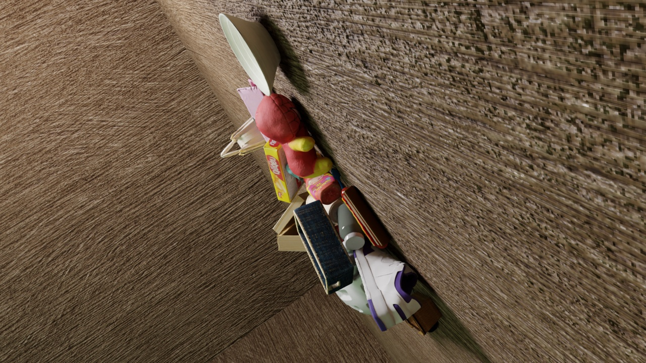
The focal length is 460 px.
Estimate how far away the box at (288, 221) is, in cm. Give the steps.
Opposite edges: (301, 189), (290, 251)
True size ≈ 18.9 cm
Apparent size = sqrt((301 - 290)^2 + (251 - 189)^2) = 63 px
Distance = focal length * true size / apparent size = 460 * 18.9 / 63 = 138.0 cm
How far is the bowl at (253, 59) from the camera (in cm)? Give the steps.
Opposite edges: (221, 13), (271, 93)
True size ≈ 18.3 cm
Apparent size = sqrt((271 - 221)^2 + (93 - 13)^2) = 94 px
Distance = focal length * true size / apparent size = 460 * 18.3 / 94 = 89.6 cm
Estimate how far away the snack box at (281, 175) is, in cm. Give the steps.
Opposite edges: (271, 139), (290, 202)
True size ≈ 17.4 cm
Apparent size = sqrt((290 - 271)^2 + (202 - 139)^2) = 66 px
Distance = focal length * true size / apparent size = 460 * 17.4 / 66 = 121.3 cm
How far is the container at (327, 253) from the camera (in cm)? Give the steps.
Opposite edges: (302, 205), (342, 288)
True size ≈ 21.8 cm
Apparent size = sqrt((342 - 302)^2 + (288 - 205)^2) = 92 px
Distance = focal length * true size / apparent size = 460 * 21.8 / 92 = 109.0 cm
